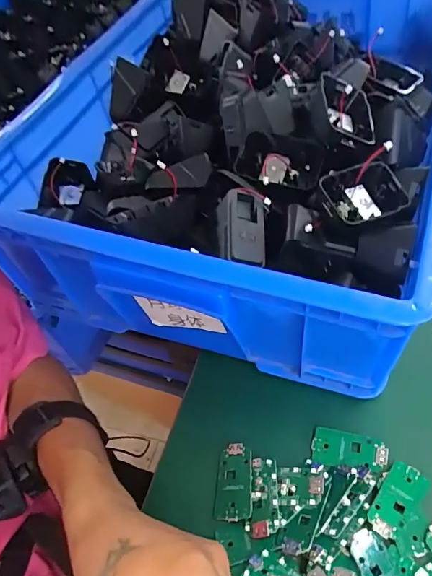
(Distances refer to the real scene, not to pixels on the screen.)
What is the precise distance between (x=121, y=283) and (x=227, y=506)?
0.200 metres

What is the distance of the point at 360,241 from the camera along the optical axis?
0.305m

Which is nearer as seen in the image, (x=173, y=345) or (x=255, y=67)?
(x=255, y=67)

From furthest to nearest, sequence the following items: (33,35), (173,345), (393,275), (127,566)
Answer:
(33,35), (173,345), (393,275), (127,566)

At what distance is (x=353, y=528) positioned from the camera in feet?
0.895

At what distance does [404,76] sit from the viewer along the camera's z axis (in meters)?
0.459

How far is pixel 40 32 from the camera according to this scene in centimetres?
89.8

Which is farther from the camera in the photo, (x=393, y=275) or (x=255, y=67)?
(x=255, y=67)

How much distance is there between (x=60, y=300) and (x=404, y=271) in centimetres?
33.0

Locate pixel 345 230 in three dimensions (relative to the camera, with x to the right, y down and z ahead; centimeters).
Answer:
(9.7, -4.0, 30.6)

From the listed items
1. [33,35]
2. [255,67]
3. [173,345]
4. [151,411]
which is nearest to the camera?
[255,67]

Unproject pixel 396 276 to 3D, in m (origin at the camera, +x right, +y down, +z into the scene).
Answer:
(0.137, -0.007, 0.302)

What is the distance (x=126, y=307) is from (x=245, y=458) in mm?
175

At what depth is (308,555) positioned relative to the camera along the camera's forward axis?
265 millimetres

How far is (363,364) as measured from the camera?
0.321 metres

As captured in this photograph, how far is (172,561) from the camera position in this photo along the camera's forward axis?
20.1cm

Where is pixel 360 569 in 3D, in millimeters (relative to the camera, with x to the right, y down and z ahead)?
(102, 199, 249)

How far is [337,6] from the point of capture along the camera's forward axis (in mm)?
741

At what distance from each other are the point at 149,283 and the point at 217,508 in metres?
0.191

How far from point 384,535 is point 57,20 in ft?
3.432

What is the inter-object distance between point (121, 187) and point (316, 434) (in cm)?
28.0

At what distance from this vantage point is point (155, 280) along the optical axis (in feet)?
1.024

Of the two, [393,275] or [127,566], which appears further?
[393,275]
